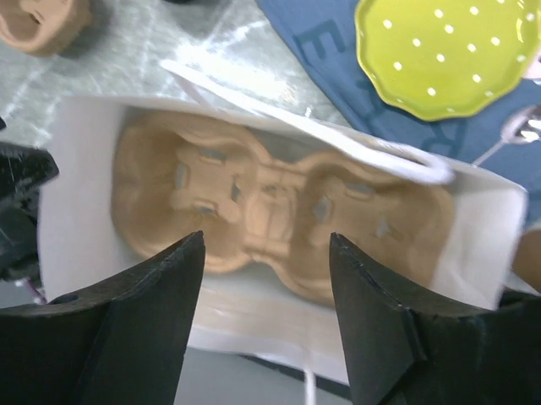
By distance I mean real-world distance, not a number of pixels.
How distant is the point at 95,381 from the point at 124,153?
0.172m

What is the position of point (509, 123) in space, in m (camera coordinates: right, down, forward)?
(0.268, -0.089, 0.379)

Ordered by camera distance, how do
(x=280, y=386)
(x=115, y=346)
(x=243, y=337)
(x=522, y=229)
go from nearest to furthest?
(x=115, y=346) → (x=243, y=337) → (x=522, y=229) → (x=280, y=386)

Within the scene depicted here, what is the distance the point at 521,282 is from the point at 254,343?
38.6cm

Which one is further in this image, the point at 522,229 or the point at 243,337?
the point at 522,229

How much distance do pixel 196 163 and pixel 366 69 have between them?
0.764 ft

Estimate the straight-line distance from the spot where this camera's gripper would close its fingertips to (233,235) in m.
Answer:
0.093

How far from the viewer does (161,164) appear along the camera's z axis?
0.781ft

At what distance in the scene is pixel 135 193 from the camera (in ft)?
0.730

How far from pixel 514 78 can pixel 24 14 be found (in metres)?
0.561

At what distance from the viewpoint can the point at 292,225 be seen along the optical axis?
0.213 m

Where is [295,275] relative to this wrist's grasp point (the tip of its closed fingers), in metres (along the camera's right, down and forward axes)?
(0.018, 0.031, 0.072)

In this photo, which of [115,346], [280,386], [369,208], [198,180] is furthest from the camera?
[280,386]

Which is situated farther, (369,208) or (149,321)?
(369,208)

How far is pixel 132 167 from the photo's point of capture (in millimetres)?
217

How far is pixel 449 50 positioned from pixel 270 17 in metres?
0.207

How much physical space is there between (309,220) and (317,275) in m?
0.038

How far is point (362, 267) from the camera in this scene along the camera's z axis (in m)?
0.101

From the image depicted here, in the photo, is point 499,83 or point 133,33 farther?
point 133,33

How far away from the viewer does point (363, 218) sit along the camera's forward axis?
221 millimetres

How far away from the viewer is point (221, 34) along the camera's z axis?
15.73 inches

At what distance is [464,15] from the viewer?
364 millimetres

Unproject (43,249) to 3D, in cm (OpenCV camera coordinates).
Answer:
(-12.2, 2.6, 17.2)

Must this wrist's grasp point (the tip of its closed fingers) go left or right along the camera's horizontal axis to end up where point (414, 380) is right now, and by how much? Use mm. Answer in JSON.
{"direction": "right", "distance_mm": 31}

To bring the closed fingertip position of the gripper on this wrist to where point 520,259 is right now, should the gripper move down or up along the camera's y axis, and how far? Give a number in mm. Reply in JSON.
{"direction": "down", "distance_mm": 49}

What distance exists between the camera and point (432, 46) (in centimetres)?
37.2

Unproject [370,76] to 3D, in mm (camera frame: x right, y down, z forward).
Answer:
(105, -140, 371)
